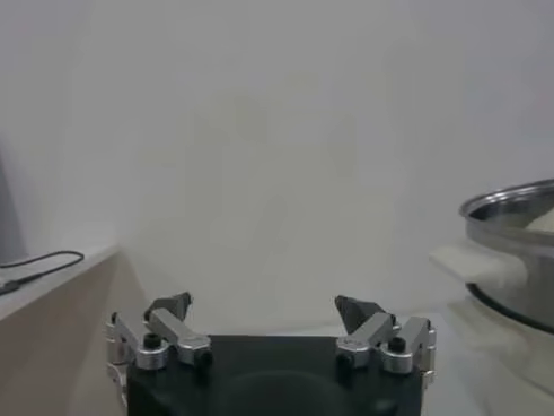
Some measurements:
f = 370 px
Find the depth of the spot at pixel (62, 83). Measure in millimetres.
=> Depth: 642 millimetres.
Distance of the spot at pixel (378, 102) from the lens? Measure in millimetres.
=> Close to 626 millimetres.
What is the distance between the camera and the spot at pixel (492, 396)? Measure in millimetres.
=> 382 millimetres, roughly.
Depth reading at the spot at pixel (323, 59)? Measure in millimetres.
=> Its depth is about 622 millimetres.
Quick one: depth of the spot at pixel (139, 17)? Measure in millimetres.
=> It's 627 millimetres away.
